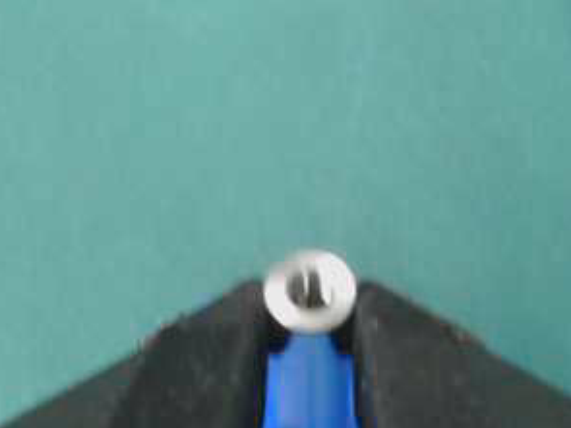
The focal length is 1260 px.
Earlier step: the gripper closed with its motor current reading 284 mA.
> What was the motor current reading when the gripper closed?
284 mA
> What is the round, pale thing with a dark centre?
It looks like a small whitish ring-shaped part, but it is too blurry to name for certain.
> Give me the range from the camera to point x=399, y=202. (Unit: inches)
10.6 inches
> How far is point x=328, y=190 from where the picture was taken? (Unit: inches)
10.7 inches
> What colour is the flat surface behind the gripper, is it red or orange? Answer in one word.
Green
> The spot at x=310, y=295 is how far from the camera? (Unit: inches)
5.6 inches
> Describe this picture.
A blurry close view shows dark gripper fingers on either side of a pale round part and something bright blue, over a plain green surface.
